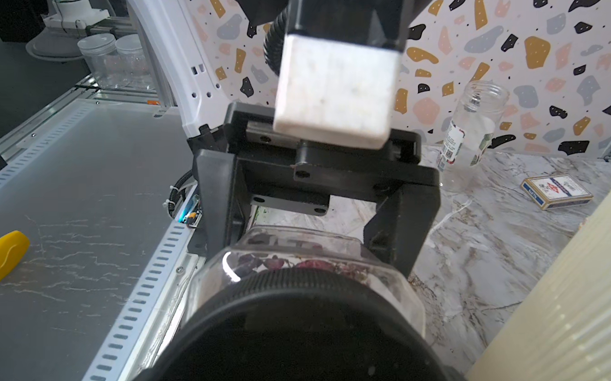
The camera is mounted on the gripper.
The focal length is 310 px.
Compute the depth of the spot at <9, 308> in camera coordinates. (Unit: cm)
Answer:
37.5 centimeters
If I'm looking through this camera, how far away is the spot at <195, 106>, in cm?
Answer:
38.0 centimeters
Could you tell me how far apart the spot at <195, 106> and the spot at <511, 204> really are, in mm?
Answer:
527 millimeters
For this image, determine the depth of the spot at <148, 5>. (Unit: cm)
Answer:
33.1 centimeters
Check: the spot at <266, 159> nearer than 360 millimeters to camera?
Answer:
yes
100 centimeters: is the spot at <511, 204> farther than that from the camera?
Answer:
no
